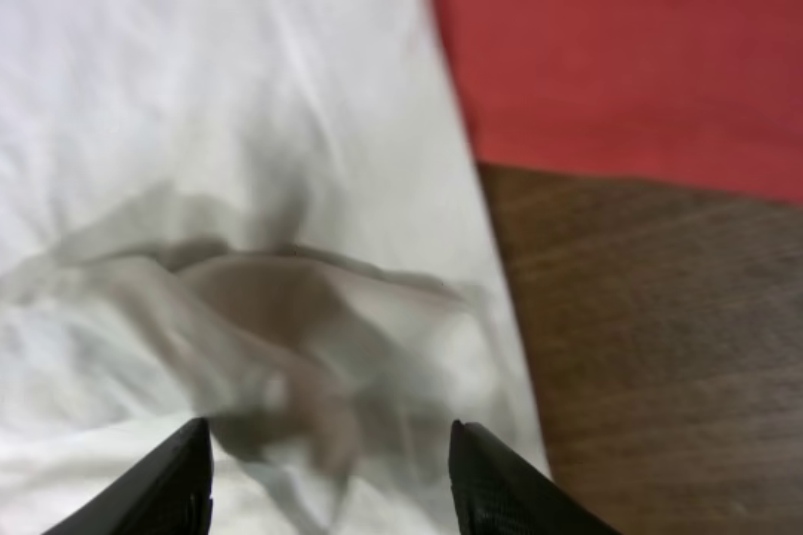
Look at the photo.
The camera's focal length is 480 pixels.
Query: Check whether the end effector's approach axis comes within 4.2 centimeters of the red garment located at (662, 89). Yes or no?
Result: no
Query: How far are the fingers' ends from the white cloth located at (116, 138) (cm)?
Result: Looks like 9.1 centimeters.
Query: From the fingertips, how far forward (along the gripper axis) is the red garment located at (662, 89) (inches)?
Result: Still 0.8 inches.
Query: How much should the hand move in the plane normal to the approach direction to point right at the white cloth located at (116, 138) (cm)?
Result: It's 5.7 centimeters to the left and 5.0 centimeters up.
